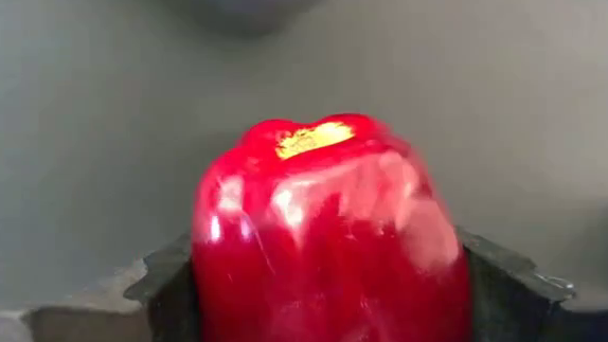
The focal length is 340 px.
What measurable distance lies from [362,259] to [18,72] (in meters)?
0.137

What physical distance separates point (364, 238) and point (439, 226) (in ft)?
0.065

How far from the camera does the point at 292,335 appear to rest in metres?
0.067

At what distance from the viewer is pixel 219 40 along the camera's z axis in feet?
0.464

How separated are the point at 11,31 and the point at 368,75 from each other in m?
0.142

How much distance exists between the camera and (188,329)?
0.235ft

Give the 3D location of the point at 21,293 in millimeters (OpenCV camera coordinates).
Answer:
(-109, 48, 128)

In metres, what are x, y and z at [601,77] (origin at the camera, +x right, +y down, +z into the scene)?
(0.186, -0.058, 0.218)

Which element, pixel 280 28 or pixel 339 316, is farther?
pixel 280 28

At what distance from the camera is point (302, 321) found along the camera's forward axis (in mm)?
67

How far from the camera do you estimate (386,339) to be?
6.9 centimetres

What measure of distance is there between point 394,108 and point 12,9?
0.159 meters

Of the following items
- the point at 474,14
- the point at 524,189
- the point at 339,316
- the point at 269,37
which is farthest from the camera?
the point at 524,189

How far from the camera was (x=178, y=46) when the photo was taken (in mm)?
136

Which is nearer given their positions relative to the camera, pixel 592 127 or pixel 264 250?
pixel 264 250

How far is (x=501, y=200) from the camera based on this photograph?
0.660 feet

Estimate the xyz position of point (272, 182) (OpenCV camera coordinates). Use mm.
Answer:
(-7, 2, 71)

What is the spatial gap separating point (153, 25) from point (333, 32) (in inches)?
3.02

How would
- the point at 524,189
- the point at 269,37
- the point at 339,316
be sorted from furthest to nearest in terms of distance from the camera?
1. the point at 524,189
2. the point at 269,37
3. the point at 339,316

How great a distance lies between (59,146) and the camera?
0.127 m

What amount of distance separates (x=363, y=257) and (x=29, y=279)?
0.444ft

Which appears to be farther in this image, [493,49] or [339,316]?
[493,49]

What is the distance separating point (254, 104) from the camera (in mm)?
149
